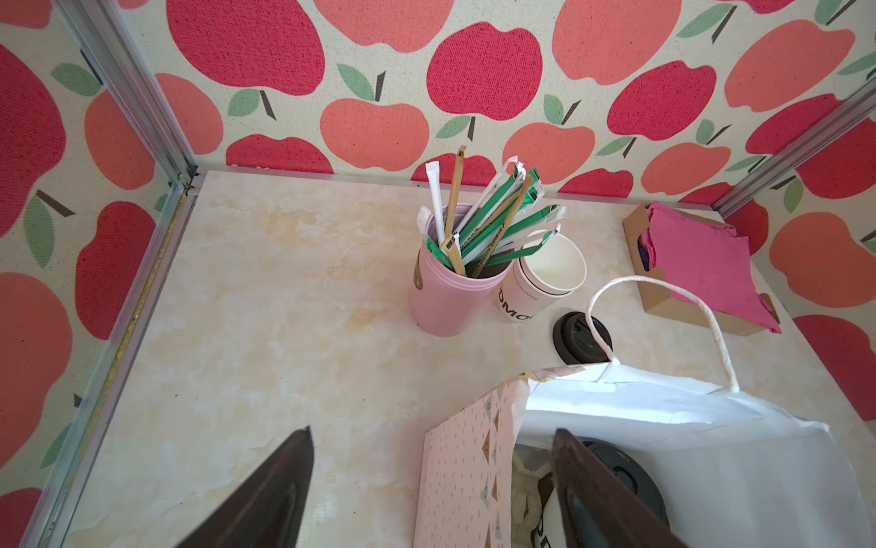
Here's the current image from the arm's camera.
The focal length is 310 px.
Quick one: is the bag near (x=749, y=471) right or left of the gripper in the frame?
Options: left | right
right
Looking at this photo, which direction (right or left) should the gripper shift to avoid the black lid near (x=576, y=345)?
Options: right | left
left
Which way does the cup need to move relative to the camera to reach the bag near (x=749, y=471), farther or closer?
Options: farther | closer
closer
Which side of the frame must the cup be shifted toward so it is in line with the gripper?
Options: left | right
left
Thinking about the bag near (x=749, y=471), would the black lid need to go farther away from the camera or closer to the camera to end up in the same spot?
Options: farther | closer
closer
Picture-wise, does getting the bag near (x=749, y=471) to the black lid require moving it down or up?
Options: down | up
up
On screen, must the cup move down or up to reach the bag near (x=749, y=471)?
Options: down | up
down
